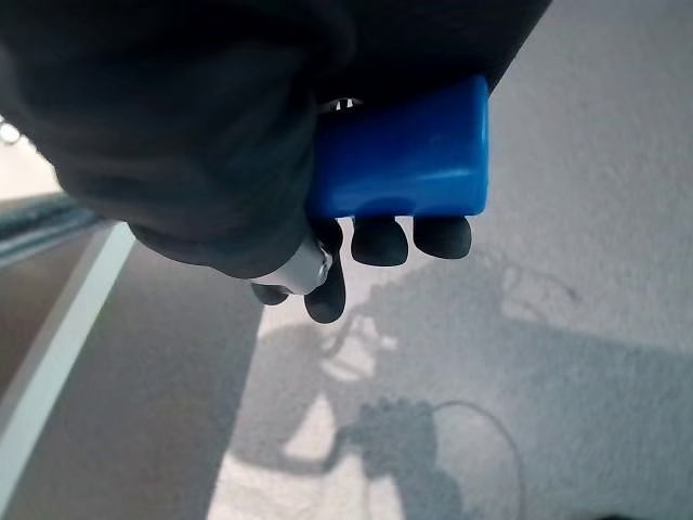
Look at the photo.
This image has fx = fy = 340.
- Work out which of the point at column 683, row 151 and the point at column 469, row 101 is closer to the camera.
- the point at column 469, row 101
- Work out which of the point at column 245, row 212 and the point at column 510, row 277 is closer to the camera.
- the point at column 245, row 212
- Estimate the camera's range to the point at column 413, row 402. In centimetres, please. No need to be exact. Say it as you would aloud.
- forty-one centimetres
